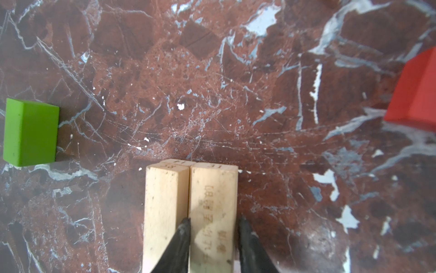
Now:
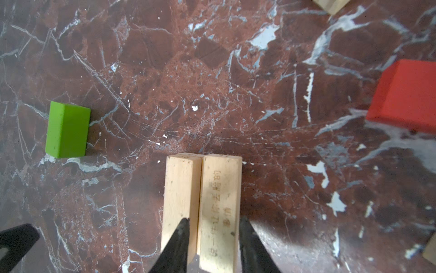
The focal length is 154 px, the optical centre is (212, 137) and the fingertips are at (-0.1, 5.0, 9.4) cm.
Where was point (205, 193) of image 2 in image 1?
[195, 212]
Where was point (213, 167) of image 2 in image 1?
[204, 182]
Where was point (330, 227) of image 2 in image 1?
[339, 245]
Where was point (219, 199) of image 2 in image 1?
[211, 221]
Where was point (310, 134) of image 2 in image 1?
[318, 138]
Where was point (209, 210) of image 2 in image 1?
[200, 234]
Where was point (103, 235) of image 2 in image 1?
[79, 252]
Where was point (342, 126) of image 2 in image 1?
[356, 129]
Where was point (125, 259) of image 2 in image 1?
out of view
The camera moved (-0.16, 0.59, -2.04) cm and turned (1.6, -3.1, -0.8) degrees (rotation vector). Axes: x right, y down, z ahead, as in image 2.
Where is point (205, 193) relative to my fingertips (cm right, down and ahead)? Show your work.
In image 1: (195, 212)
Lens distortion: small
Corrected for the turn = (195, 212) rotated by (-1.6, 3.1, 0.8) degrees = (202, 217)
Shift in y = 217 - 193 = 24 px
Pixels from centre = 217 - 137 = 80 px
Depth = (focal length * move down - pixels from centre * move ahead) / shift = (154 * 0.59 - 80 * (-2.04)) / 24 = (90.86 - (-163.2)) / 24 = 254.06 / 24 = 10.6 cm
Right of the camera ~ -0.4 cm
Down from the camera ~ 3.6 cm
Offset = (right, down, depth) - fingertips = (-0.4, 3.6, 10.6) - (-0.1, 5.0, 9.4) = (-0.3, -1.4, 1.2) cm
Would closing now pinch that exact spot? no
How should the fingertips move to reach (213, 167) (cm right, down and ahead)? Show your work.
In image 1: (204, 182)
Lens distortion: small
Corrected for the turn = (204, 182) rotated by (-1.6, 3.1, 0.8) degrees = (212, 187)
Shift in y = 187 - 167 = 20 px
Pixels from centre = 187 - 137 = 50 px
Depth = (focal length * move down - pixels from centre * move ahead) / shift = (154 * 0.59 - 50 * (-2.04)) / 20 = (90.86 - (-102)) / 20 = 192.86 / 20 = 9.6 cm
Right of the camera = (x - centre x) * depth / focal length = (213 - 212) * 9.6 / 154 = 0.1 cm
Down from the camera = (y - centre y) * depth / focal length = (167 - 137) * 9.6 / 154 = 1.9 cm
Offset = (right, down, depth) - fingertips = (0.1, 1.9, 9.6) - (-0.1, 5.0, 9.4) = (0.2, -3.1, 0.2) cm
Would closing now pinch that exact spot? no
